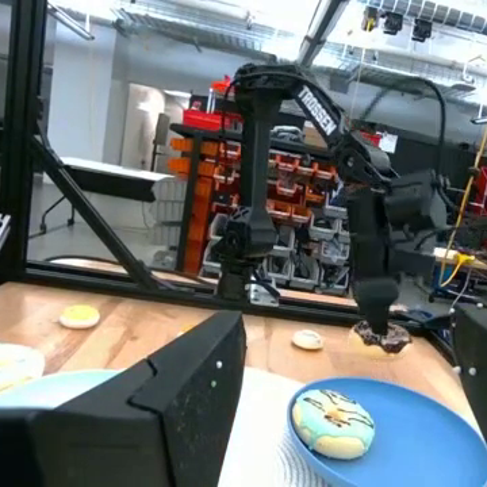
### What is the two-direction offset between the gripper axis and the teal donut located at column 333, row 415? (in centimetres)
1.4 centimetres right / 23.8 centimetres down

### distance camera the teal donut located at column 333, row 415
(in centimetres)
41.1 centimetres

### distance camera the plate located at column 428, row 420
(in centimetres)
47.4 centimetres

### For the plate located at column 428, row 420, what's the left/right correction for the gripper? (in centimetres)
12.1 centimetres right

